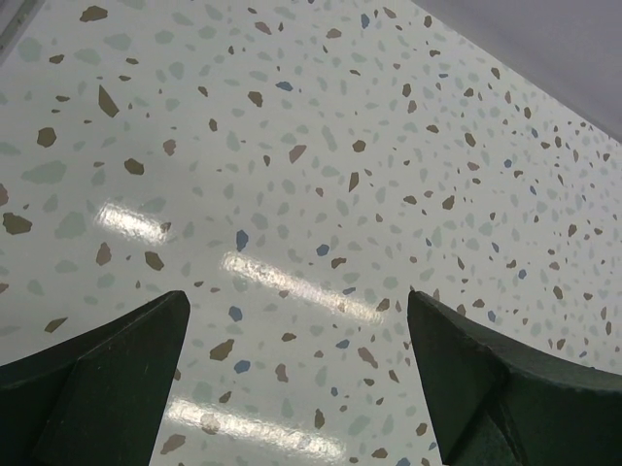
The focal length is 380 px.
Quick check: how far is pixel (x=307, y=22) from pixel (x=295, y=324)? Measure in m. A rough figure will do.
0.35m
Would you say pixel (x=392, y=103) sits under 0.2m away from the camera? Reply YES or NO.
NO
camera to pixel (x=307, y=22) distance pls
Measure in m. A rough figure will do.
0.45m
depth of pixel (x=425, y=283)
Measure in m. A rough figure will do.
0.46m
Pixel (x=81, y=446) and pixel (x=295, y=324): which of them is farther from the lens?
pixel (x=295, y=324)
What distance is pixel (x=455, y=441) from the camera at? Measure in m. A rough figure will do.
0.10m
